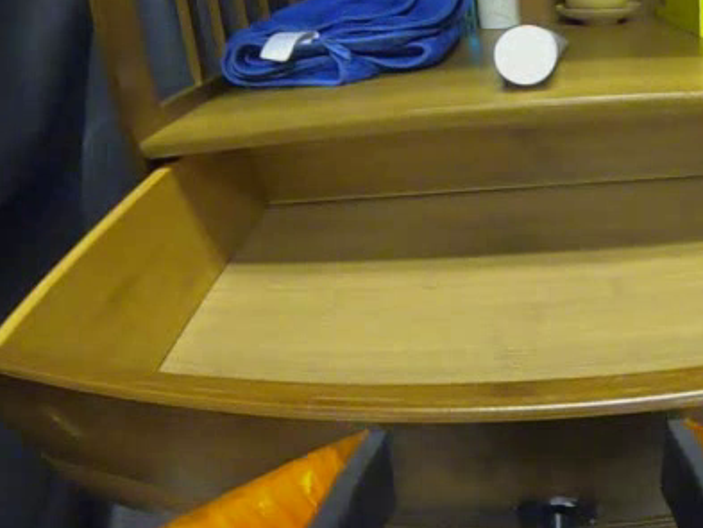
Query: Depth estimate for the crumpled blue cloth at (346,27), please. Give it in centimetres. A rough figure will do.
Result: 41 centimeters
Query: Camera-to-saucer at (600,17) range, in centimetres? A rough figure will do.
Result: 48 centimeters
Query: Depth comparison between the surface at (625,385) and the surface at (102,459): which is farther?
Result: the surface at (102,459)
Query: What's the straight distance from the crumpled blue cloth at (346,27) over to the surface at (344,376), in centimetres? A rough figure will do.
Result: 28 centimeters
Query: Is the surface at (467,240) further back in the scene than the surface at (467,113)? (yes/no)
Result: yes
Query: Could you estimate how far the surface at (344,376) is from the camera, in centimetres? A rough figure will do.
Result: 34 centimeters
